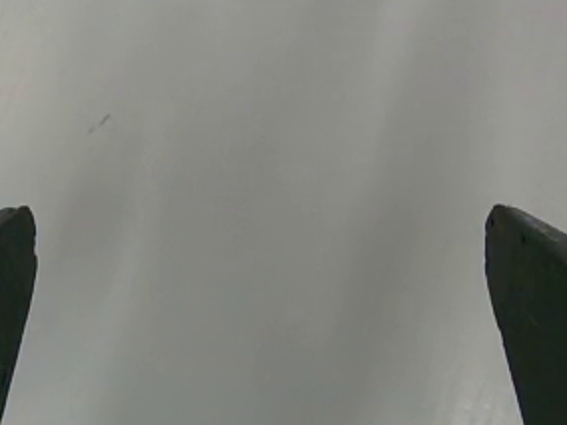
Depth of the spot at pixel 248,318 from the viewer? Approx. 26.2 centimetres
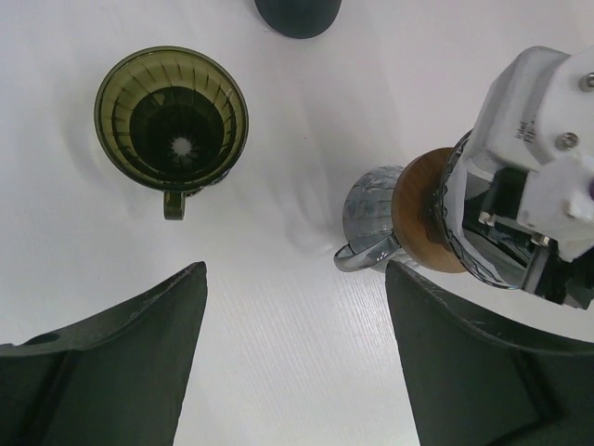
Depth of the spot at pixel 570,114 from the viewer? Approx. 10.7 centimetres
